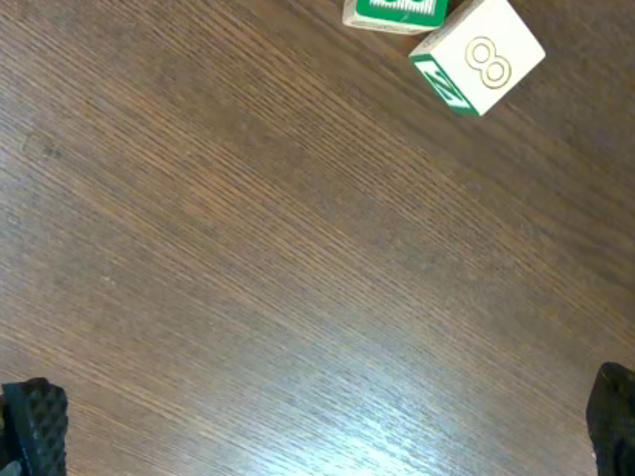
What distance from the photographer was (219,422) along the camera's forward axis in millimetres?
241

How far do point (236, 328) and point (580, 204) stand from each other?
16.3 cm

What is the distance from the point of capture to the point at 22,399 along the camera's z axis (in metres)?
0.080

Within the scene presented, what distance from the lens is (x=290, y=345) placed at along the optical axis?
0.231 metres

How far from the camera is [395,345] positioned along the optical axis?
0.775 ft

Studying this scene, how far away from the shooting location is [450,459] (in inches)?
10.23

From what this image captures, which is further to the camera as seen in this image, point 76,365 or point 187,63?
point 76,365

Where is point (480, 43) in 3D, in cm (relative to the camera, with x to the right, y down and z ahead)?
(5.5, -6.6, 16.8)

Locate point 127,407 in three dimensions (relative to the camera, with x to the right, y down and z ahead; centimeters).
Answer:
(-8.9, 7.9, 23.4)

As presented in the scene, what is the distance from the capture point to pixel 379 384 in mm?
242

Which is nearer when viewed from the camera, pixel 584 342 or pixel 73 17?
pixel 73 17

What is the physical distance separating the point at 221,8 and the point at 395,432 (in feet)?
0.684

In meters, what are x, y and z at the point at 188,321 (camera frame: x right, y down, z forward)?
(-0.057, 0.037, 0.223)

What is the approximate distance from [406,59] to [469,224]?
7.6 cm

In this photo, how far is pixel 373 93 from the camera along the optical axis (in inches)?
7.87

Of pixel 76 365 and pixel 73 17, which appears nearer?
pixel 73 17

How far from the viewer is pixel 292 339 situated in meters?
0.230

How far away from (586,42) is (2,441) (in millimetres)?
230

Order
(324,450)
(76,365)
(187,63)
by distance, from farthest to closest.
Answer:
(324,450), (76,365), (187,63)

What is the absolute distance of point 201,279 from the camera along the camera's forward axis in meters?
0.218

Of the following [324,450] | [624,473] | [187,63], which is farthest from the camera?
[324,450]

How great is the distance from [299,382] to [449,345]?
0.239 feet

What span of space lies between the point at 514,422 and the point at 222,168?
0.192m
